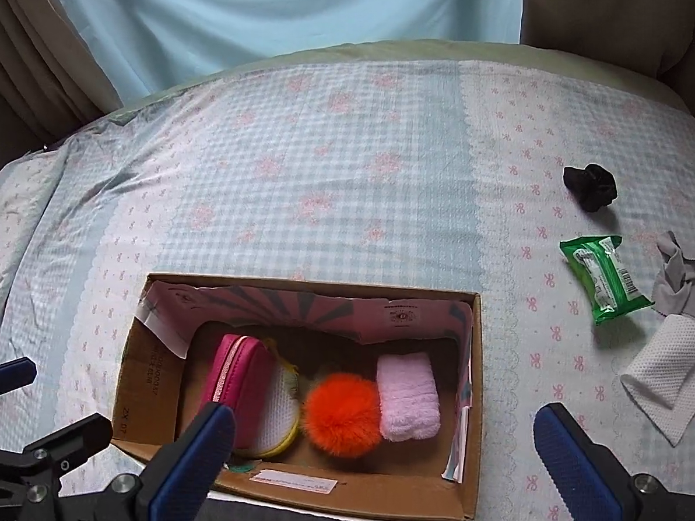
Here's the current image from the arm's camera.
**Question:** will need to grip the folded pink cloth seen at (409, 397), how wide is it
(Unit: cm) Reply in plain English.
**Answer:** The folded pink cloth seen at (409, 397) has a width of 4.9 centimeters.

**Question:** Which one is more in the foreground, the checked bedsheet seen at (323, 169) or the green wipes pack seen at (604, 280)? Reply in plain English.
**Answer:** For the checked bedsheet seen at (323, 169) versus the green wipes pack seen at (604, 280), closer to the camera is the green wipes pack.

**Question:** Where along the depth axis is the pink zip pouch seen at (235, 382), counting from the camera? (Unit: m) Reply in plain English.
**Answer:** Looking through the camera, the pink zip pouch seen at (235, 382) is about 0.270 meters away.

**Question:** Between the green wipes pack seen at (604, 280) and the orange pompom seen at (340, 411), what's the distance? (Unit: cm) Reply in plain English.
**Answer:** Measured point to point, the green wipes pack seen at (604, 280) and the orange pompom seen at (340, 411) are 28.1 centimeters apart.

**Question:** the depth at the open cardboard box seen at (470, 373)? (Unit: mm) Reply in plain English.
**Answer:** The distance between the lens and the open cardboard box seen at (470, 373) is 244 millimeters.

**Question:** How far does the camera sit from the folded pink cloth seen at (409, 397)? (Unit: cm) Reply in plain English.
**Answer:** The range from the camera to the folded pink cloth seen at (409, 397) is 29.2 centimeters.

